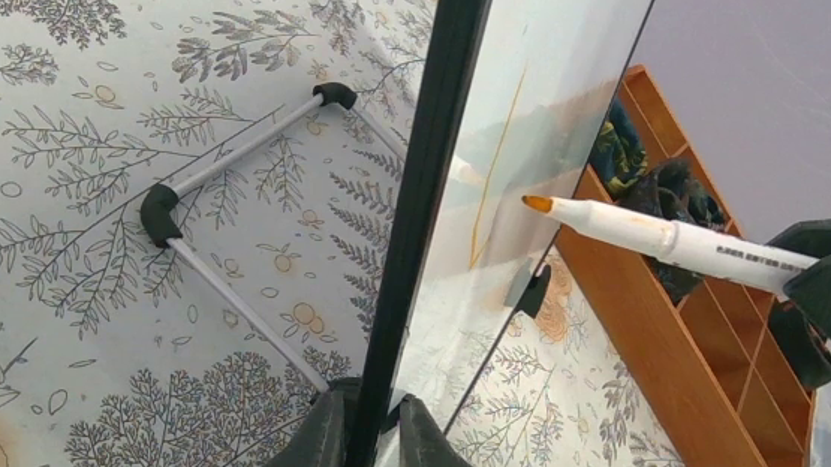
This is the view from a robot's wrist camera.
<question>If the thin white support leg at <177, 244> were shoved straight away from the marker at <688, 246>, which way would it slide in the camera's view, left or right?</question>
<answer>left</answer>
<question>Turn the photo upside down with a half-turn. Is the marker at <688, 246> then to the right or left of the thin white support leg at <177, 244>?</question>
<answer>left</answer>
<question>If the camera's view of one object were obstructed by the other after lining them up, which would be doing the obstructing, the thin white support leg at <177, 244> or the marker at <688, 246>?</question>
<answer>the marker</answer>
